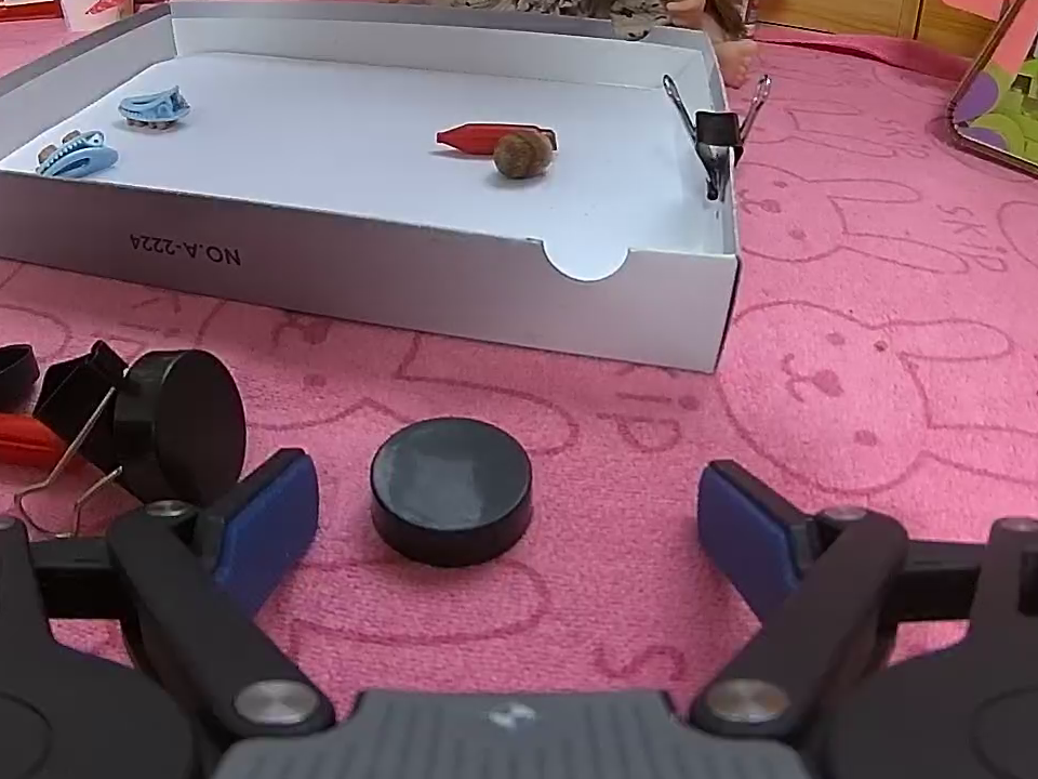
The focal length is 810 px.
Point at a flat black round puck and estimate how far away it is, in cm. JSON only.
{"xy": [452, 492], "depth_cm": 15.8}
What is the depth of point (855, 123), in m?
0.38
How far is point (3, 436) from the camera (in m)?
0.16
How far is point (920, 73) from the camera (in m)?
0.48
